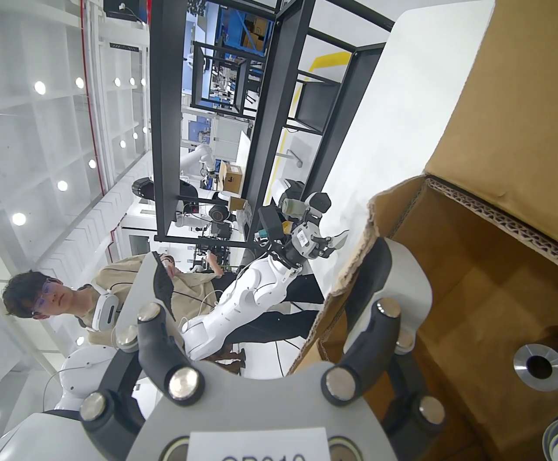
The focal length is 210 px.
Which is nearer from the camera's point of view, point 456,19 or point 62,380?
point 456,19

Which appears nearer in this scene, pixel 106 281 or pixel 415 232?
pixel 415 232

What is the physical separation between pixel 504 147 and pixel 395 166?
0.968 ft

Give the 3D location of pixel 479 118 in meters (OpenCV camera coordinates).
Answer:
(0.121, -0.067, 0.116)

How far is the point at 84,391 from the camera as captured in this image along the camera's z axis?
0.390 meters

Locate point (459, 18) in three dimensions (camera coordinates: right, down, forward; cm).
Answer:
(26.6, -30.9, 26.3)

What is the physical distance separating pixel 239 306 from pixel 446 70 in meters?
0.589

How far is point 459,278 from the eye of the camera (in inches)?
9.87

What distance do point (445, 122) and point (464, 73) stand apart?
0.069 meters

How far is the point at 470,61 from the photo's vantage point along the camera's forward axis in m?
0.256

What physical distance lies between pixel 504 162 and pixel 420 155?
0.854 ft

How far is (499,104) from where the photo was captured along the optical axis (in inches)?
4.12

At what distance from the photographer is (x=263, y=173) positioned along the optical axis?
0.687 m

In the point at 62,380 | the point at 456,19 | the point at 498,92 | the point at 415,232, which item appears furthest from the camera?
the point at 62,380

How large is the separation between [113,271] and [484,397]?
1156 millimetres

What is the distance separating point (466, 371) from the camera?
9.24 inches

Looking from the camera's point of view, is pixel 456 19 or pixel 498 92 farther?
pixel 456 19

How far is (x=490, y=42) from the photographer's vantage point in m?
0.105

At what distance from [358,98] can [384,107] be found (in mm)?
498

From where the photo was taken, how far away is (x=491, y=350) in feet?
0.703

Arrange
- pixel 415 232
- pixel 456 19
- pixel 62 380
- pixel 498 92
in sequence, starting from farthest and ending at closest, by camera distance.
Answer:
pixel 62 380 > pixel 456 19 > pixel 415 232 > pixel 498 92

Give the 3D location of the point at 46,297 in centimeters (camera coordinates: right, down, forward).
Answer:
(-88.4, 25.9, 74.3)

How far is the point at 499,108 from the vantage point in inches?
4.13
